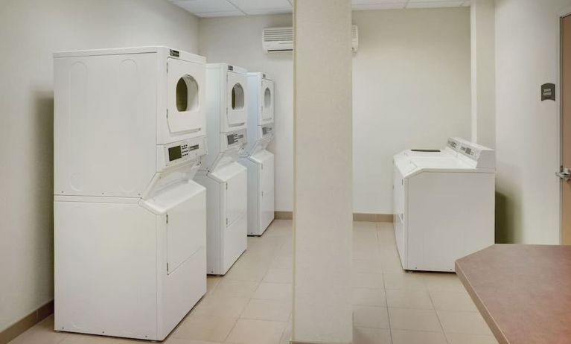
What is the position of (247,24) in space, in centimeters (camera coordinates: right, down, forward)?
(-49, -190, 632)

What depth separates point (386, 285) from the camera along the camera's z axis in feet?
13.3

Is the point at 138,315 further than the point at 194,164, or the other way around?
the point at 194,164

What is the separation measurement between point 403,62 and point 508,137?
6.12ft

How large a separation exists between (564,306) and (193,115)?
2770 mm

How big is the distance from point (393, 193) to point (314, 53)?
373 cm

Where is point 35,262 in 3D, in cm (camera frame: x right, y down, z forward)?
(-169, 61, 330)

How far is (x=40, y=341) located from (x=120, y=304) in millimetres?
545

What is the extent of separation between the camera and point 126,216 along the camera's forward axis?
9.99 ft

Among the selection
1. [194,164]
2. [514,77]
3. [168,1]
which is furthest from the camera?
[168,1]

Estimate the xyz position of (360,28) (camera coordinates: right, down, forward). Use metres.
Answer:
(0.93, -1.77, 6.03)

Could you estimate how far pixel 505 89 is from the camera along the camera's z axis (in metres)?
4.71

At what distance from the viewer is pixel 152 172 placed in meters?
3.01

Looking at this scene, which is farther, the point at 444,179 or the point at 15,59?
the point at 444,179

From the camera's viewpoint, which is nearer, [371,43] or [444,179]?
[444,179]

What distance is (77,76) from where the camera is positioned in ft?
10.1

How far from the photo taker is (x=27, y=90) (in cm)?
321

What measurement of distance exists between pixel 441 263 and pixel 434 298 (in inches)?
22.8

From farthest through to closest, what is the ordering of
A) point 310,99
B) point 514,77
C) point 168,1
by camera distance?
1. point 168,1
2. point 514,77
3. point 310,99

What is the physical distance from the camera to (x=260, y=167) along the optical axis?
5.52m

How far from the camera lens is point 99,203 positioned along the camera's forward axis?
3.09 meters

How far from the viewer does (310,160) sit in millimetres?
2822

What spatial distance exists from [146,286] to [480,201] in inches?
111
